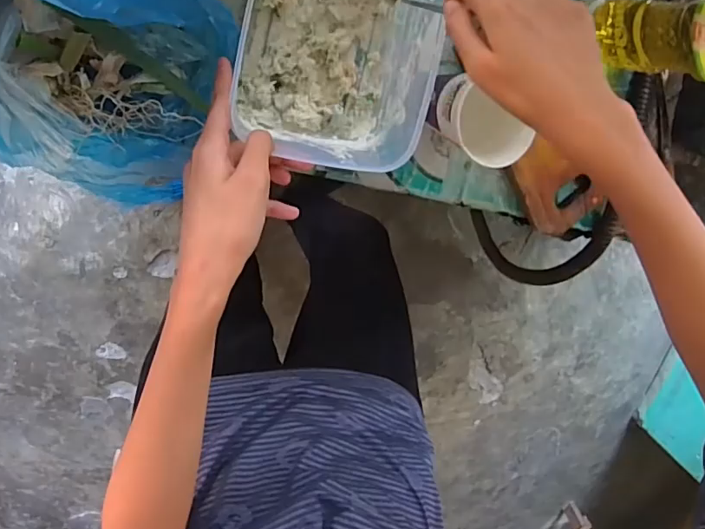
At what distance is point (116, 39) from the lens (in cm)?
32.1

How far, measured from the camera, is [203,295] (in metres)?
0.300

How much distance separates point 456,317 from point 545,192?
1.142m

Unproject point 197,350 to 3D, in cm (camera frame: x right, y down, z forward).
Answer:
(-9.2, 5.3, 31.0)

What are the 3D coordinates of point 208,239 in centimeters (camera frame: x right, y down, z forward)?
(-8.2, -1.4, 29.9)

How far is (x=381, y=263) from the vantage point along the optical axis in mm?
764

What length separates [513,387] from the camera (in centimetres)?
196.2

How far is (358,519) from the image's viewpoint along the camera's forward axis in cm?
40.6

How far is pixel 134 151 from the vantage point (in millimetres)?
370

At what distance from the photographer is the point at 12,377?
1325 mm

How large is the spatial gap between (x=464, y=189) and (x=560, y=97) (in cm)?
24.9

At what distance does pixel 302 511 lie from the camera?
0.392 metres

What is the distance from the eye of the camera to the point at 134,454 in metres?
0.311

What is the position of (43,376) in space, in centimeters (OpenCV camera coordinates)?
(-87.7, 35.6, 134.2)
